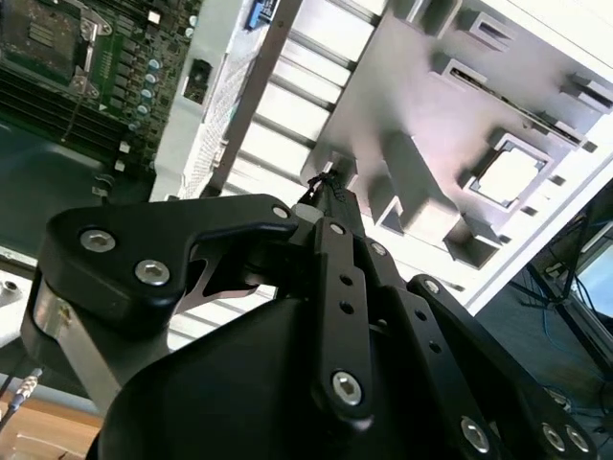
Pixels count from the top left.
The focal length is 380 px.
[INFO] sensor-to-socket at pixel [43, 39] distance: 31 centimetres
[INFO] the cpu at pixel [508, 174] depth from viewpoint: 35 centimetres
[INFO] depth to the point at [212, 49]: 17 centimetres
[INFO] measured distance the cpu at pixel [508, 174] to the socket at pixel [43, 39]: 42 centimetres
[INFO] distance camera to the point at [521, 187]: 36 centimetres
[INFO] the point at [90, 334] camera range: 7 centimetres
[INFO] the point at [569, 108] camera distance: 33 centimetres
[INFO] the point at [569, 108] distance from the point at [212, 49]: 32 centimetres
